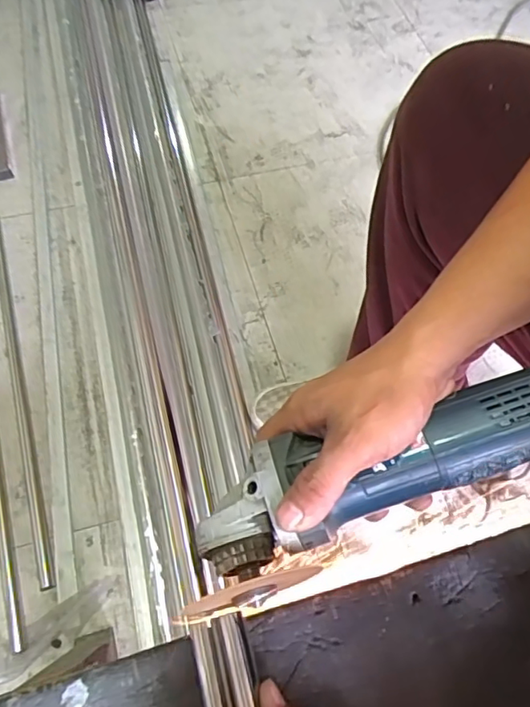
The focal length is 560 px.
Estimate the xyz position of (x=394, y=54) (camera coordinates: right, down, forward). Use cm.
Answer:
(30.8, -71.5, 130.3)

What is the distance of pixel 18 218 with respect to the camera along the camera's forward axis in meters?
1.016

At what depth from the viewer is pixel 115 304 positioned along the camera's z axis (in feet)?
3.065

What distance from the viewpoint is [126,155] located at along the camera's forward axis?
108.0 cm

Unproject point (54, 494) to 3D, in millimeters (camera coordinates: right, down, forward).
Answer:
(-300, 200, 802)

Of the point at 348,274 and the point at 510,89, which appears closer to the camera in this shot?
the point at 510,89

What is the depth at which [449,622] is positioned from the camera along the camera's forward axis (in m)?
0.396

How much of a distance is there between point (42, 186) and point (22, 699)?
92.9 cm

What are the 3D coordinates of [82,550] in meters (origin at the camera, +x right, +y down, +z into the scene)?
(-0.248, 0.268, 0.774)

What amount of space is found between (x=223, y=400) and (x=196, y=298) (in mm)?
194

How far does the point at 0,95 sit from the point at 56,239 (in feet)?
1.355

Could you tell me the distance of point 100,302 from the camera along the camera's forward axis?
945mm

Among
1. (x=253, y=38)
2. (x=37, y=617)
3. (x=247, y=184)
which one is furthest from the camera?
(x=253, y=38)

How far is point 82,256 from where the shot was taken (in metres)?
0.987

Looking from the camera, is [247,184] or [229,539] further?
[247,184]

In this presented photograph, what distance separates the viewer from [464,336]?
344 millimetres

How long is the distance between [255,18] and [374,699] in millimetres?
1444

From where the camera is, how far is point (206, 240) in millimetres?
1025

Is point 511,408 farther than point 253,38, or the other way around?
point 253,38

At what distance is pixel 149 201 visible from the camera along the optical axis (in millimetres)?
1034

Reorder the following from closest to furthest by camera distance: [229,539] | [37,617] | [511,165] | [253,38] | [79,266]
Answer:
[229,539] < [511,165] < [37,617] < [79,266] < [253,38]

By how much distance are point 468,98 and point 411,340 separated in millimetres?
210

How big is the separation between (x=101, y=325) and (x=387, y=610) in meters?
0.678
